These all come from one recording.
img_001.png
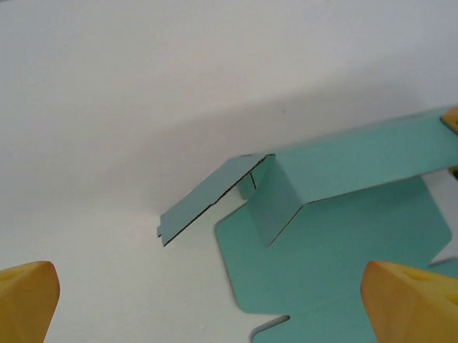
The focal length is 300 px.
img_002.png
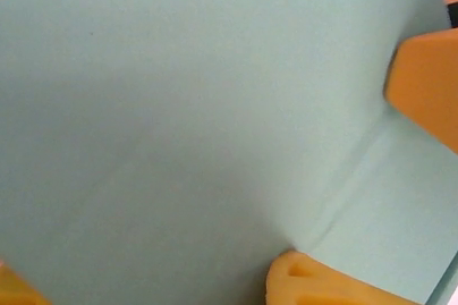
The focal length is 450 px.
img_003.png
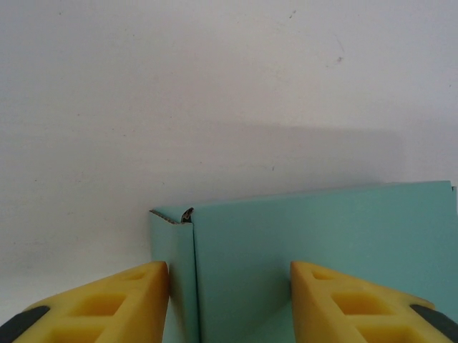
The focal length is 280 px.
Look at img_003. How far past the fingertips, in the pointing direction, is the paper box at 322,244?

9 mm

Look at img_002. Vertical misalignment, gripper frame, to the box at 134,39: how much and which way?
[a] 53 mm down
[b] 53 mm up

b

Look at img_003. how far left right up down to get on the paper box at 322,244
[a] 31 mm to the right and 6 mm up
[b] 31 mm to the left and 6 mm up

a

